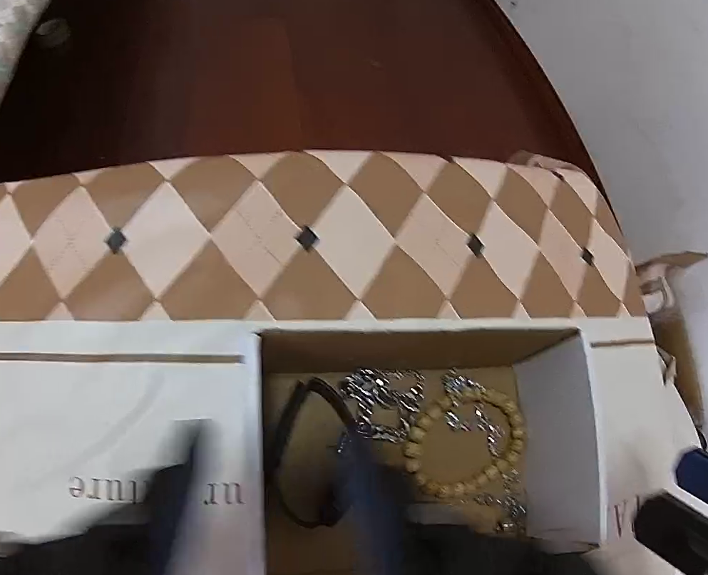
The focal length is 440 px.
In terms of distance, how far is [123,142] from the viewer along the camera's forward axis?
77.8 centimetres

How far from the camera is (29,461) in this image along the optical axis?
180 millimetres

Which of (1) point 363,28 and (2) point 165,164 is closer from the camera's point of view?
(2) point 165,164

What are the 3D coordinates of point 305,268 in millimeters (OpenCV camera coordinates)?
(-30, -11, 268)

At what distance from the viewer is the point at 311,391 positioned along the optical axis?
22.8cm

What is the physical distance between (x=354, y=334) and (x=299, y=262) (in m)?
0.093

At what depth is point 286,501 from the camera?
21.1 centimetres

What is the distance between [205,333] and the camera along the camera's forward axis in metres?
0.237

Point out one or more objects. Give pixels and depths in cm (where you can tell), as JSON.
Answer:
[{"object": "checkered cover", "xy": [269, 232], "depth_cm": 27.1}, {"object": "bead bracelet", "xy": [469, 446]}]

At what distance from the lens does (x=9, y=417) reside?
185mm

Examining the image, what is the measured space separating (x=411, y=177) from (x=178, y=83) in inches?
31.71

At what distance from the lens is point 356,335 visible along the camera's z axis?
19.1 cm

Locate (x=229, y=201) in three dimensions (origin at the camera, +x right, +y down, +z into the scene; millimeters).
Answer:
(-79, -56, 272)

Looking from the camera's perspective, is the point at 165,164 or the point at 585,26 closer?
the point at 165,164

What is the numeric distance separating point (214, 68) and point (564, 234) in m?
0.895

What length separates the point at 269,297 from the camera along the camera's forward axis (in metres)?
0.255

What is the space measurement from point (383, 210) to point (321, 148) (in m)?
0.637
